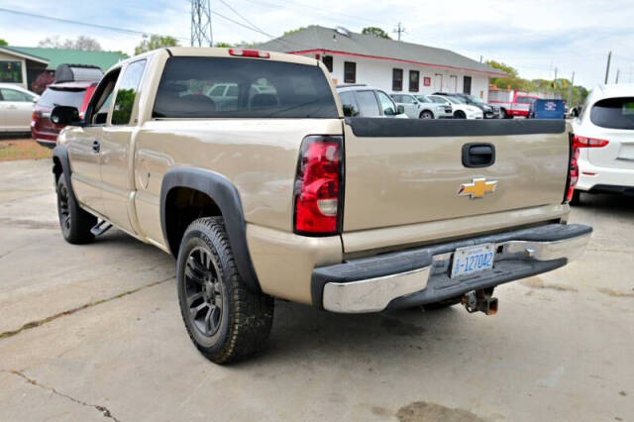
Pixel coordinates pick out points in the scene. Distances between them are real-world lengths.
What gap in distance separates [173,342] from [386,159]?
183 cm

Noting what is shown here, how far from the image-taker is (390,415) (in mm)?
2688

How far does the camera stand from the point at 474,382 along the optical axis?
3.01 m

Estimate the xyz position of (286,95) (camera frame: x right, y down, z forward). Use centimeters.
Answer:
(-23, -90, 435)

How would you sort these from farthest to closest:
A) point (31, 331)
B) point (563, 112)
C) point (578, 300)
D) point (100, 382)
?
point (563, 112), point (578, 300), point (31, 331), point (100, 382)

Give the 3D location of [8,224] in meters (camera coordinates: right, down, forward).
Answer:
(-3.72, 0.16, 6.75)

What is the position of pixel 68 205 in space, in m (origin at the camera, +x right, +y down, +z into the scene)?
(-2.51, -0.06, 5.66)

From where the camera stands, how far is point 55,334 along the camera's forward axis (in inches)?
141

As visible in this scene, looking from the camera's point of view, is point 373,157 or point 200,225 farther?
point 200,225

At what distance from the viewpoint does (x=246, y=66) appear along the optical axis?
13.9ft

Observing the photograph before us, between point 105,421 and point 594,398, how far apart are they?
2.42 m

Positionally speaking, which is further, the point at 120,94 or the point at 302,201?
the point at 120,94

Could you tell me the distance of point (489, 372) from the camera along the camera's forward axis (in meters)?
3.13

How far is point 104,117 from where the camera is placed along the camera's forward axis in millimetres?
4801

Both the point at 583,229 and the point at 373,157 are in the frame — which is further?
the point at 583,229

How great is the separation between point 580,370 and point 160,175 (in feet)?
8.96

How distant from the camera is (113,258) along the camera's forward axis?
5289 millimetres

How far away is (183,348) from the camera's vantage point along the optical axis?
3.40m

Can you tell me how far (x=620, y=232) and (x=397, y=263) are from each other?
5.06m

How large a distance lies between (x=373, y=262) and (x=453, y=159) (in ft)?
2.29

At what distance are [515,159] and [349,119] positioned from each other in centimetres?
109

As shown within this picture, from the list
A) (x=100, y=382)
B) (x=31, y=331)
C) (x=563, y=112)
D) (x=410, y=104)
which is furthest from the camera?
(x=563, y=112)

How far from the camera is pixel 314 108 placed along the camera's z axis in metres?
4.47
